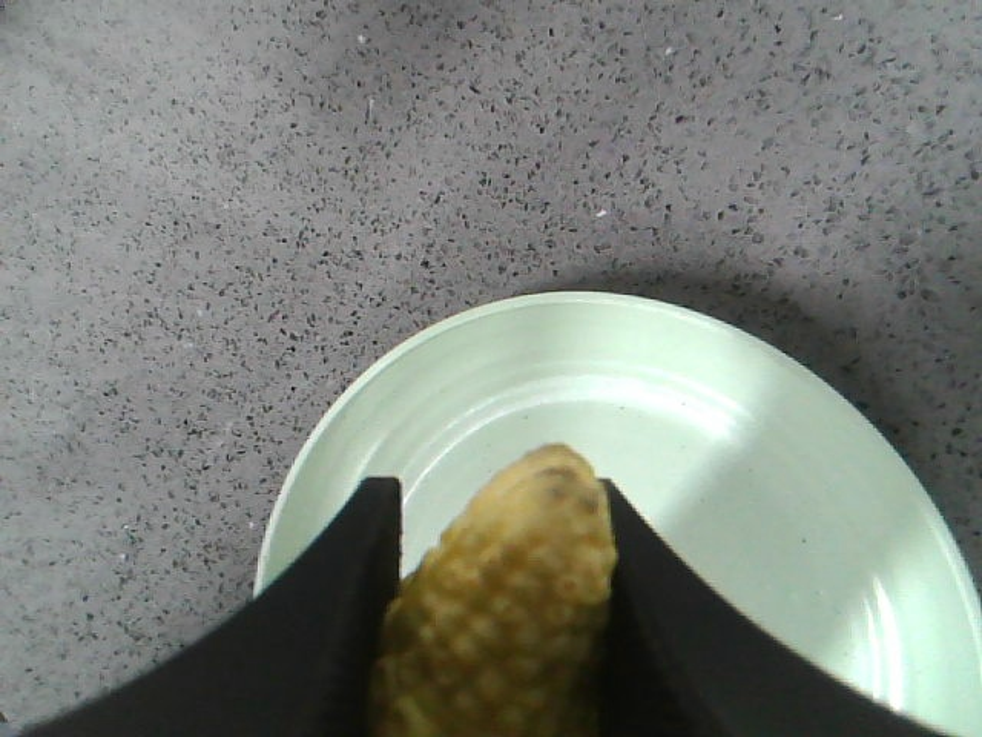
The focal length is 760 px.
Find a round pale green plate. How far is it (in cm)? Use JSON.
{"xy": [755, 469], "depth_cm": 20.0}
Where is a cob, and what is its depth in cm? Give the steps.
Position in the image: (493, 630)
Edges: (402, 583), (607, 605)
Span in pixels = sqrt((607 - 402)**2 + (605 - 583)**2) = 206 px
Real span ~ 2.2 cm
Distance from the camera = focal length * real span / span in pixels = 760 * 2.2 / 206 = 8.1 cm
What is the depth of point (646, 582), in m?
0.087
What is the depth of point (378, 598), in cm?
8.2
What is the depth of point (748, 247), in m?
0.214
